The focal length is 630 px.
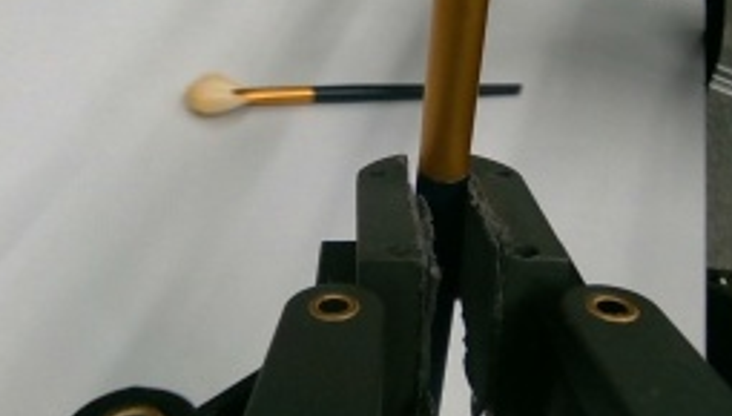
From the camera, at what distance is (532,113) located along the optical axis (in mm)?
307

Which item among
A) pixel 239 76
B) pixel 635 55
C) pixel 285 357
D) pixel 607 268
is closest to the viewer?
pixel 285 357

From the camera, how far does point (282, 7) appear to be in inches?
12.46

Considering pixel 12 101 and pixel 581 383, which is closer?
pixel 581 383

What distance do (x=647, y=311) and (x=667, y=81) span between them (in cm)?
31.1

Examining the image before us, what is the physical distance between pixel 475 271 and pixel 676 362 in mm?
32

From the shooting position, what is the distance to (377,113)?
290mm

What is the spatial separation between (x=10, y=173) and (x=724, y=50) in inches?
60.38

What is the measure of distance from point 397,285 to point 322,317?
0.012 meters

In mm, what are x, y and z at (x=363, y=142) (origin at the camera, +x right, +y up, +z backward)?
(-1, 30, -280)

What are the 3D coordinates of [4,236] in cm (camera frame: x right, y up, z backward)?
(-13.3, -1.0, -23.2)

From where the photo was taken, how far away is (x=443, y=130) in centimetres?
8.9

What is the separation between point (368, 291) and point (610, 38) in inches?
12.79

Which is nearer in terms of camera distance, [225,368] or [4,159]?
[225,368]

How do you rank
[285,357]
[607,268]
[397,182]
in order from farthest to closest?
[607,268]
[397,182]
[285,357]

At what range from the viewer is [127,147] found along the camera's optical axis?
0.851ft

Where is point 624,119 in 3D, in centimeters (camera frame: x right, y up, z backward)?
(13.4, 4.6, -31.7)

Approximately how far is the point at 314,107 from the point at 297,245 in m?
0.071

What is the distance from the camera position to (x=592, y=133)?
30.7 centimetres

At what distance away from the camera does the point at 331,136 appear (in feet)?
0.916

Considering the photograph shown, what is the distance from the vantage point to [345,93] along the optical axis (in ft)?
0.937

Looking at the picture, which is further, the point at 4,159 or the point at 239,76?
the point at 239,76

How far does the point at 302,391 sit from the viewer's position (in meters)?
0.060
